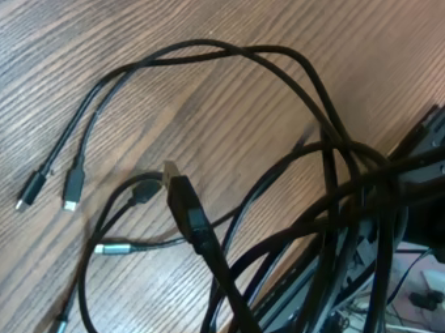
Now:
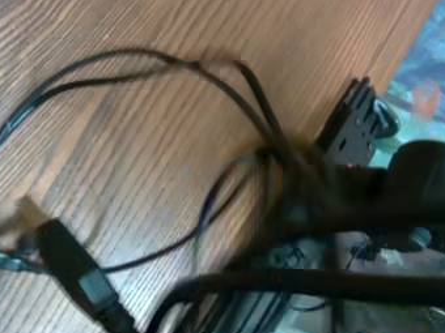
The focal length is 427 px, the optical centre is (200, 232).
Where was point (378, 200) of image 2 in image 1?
[444, 212]
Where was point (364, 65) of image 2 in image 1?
out of view
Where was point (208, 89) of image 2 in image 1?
[293, 91]
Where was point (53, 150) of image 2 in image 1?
[152, 121]
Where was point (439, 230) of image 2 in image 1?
out of view
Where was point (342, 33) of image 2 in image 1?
[428, 59]
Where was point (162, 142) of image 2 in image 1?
[245, 132]
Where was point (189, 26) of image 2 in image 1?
[284, 33]
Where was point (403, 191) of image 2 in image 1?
out of view
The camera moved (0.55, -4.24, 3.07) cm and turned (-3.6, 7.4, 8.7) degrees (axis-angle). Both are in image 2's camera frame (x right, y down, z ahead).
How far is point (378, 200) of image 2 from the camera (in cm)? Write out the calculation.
Match in image 1: (444, 212)
Lens distortion: small
With the camera's turn undone = (444, 212) rotated by (3.6, -7.4, -8.7) degrees = (370, 156)
Shift in y = 156 − 200 = -44 px
Pixels from centre = 156 − 232 = -76 px
Depth = (focal length × move down − pixels from centre × move ahead) ÷ shift = (427 × (-4.24) − (-76) × 3.07) ÷ (-44) = (-1810.48 − (-233.32)) ÷ (-44) = -1577.16 ÷ (-44) = 35.8 cm
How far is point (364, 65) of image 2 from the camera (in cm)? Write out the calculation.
Match in image 1: out of view, so can't triangulate
Depth by eye ≈ 50.4 cm
